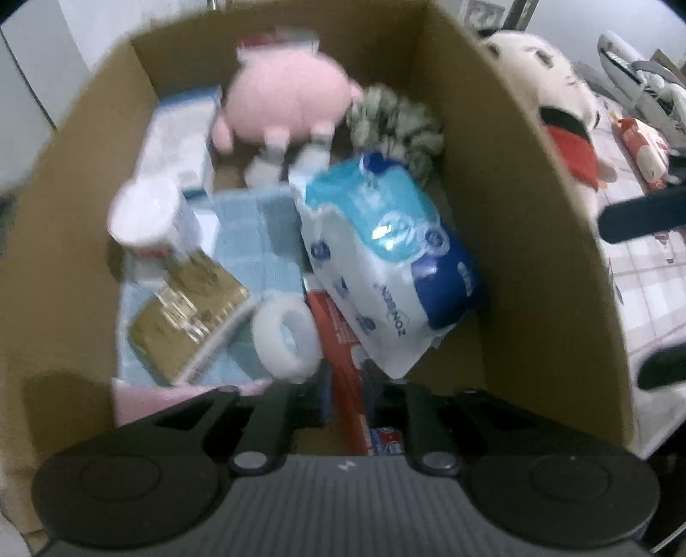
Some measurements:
How far does the spot at pixel (105, 355) lie from the point of view of this shot, in centimeters? No need to be exact. Return JSON. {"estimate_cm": 15}
How far is the spot at pixel (452, 313) located from the spot at pixel (510, 240), in centimeters? No need to be exact. Return JSON. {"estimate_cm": 5}
the depth at the spot at pixel (510, 240), in centimeters? No need to be exact. Return JSON. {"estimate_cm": 17}
Camera-to-spot at pixel (452, 313) range, in centimeters? No need to be exact. Return JSON. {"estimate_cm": 18}
Compute the norm of the vector from the spot at pixel (105, 355) to the spot at pixel (496, 286). In centimeters, please. No need to be exact. Return JSON. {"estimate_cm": 24}
Is the separation between the spot at pixel (410, 199) and the camera under 40 cm? Return JSON. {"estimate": true}
Calculate the distance from the spot at pixel (486, 188) to the spot at pixel (410, 199). In centimeters, please. No need to be exact. Return JSON. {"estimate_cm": 5}
